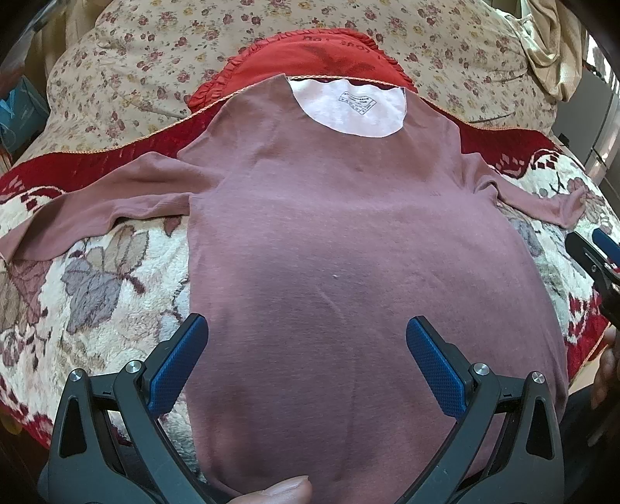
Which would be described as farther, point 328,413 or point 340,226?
point 340,226

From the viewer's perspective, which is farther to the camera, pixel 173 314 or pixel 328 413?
pixel 173 314

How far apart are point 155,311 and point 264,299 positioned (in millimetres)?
91

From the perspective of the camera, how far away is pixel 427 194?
264 millimetres

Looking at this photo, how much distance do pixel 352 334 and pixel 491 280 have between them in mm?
157

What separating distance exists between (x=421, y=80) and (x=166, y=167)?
0.515 meters

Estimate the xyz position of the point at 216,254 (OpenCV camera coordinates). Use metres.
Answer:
(-0.071, 0.000, 0.177)

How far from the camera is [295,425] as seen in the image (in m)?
0.115

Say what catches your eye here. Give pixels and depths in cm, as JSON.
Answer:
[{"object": "mauve long-sleeved shirt", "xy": [348, 240], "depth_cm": 19.8}, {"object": "printed label", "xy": [358, 103], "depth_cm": 26.0}]

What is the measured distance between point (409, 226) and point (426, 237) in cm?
2.0

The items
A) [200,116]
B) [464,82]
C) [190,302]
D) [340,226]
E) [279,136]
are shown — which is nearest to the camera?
[190,302]

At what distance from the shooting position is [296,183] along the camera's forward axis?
0.784 ft

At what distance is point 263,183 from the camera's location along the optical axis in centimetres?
23.1

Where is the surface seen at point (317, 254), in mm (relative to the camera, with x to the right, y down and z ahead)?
(9, 0, 186)

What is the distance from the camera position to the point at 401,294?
0.173 metres

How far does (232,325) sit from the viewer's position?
5.76 inches

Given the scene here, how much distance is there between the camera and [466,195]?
27.4cm

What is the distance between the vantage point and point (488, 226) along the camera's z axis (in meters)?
0.232
